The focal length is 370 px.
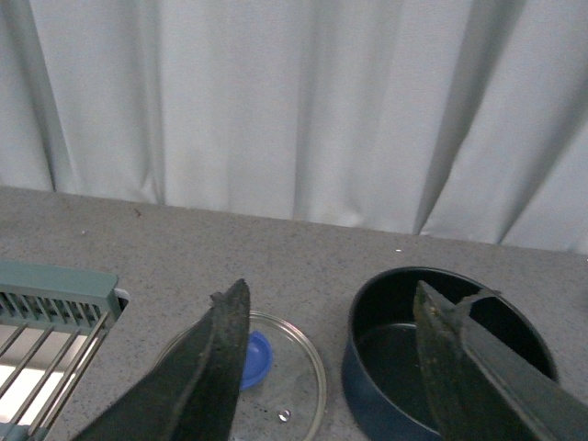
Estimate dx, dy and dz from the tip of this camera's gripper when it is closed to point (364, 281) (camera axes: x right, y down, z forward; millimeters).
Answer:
(82, 54, 377)

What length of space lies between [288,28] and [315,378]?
377mm

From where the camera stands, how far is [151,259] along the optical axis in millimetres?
487

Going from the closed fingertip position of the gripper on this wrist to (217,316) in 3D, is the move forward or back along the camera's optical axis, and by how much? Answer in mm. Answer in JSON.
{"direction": "back", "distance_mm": 20}

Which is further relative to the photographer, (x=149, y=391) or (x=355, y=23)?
(x=355, y=23)

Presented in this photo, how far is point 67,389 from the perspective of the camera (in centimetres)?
38.4

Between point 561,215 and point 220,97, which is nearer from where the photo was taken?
point 220,97

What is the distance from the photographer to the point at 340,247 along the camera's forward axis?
0.53m

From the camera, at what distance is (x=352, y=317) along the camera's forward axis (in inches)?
12.55

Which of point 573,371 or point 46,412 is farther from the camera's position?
point 573,371

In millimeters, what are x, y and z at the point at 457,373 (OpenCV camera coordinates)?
(34, 31, 76)

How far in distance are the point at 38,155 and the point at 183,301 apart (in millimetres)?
358

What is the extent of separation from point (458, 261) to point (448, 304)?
0.48 metres

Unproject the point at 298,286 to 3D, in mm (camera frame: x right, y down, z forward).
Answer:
(6, 76, 465)

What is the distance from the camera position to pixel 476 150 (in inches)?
18.15

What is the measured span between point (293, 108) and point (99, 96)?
25.8 cm

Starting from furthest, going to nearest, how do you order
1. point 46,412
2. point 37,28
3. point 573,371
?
point 37,28 > point 573,371 > point 46,412

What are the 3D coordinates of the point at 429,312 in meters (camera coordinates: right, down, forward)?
(0.033, 0.021, 0.088)

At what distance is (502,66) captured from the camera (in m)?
0.40

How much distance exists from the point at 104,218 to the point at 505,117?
565 mm

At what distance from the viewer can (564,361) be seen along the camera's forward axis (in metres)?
0.41

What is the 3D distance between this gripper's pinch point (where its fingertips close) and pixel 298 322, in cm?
32.9

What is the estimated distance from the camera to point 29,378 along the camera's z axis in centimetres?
40.1

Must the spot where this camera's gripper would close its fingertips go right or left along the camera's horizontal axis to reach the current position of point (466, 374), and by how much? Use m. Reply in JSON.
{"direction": "right", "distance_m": 0.024}

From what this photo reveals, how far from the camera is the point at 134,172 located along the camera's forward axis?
0.56 m

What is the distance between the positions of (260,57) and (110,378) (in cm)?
38.2

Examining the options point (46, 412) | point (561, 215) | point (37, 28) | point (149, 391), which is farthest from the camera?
point (561, 215)
